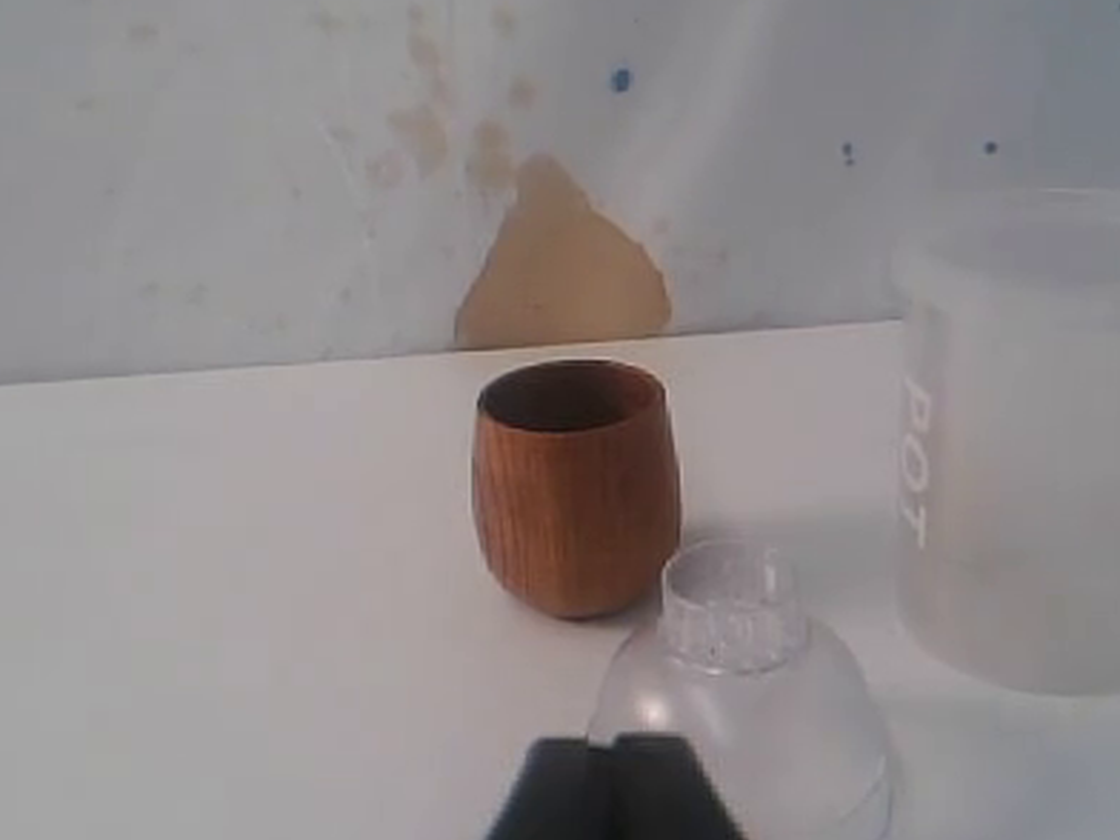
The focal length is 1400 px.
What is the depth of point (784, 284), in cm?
71.2
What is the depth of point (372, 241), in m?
0.678
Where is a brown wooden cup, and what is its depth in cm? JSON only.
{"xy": [578, 515], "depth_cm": 47.4}
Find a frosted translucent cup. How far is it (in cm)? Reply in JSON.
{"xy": [1067, 310], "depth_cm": 38.9}
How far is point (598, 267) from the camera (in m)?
0.697
